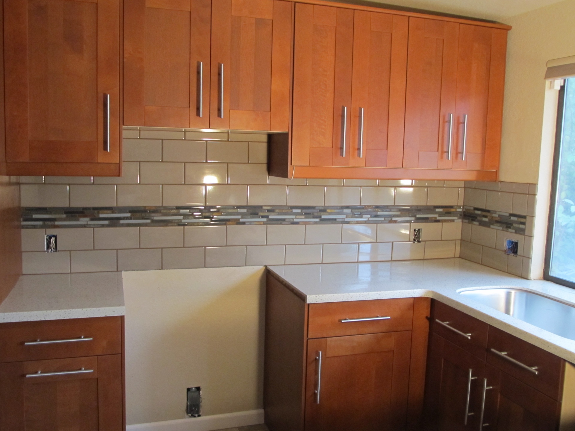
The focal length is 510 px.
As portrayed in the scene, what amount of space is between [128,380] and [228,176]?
113cm

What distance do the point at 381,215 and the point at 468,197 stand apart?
55 centimetres

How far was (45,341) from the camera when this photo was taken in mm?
1897

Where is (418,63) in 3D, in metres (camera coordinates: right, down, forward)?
(0.63, -0.74, 2.48)

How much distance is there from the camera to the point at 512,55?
261 centimetres

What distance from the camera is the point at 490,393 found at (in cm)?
195

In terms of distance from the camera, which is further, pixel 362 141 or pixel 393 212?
pixel 393 212

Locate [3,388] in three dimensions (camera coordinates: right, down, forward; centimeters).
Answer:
(-105, 64, 189)

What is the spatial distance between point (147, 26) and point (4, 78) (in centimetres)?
59

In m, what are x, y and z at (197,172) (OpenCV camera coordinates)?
(-0.45, -0.21, 2.54)

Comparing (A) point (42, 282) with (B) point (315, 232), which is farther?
(B) point (315, 232)

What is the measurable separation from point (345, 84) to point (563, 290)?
4.52 feet

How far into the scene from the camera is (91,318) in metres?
1.93

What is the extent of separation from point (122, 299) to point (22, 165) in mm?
659

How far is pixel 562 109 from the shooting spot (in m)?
2.41

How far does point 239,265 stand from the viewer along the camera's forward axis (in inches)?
104

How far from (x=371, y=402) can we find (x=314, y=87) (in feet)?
4.73

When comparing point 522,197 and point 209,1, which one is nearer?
point 209,1

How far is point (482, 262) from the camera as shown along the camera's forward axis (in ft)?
9.36

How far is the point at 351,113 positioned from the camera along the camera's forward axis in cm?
239

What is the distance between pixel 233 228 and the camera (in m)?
2.62
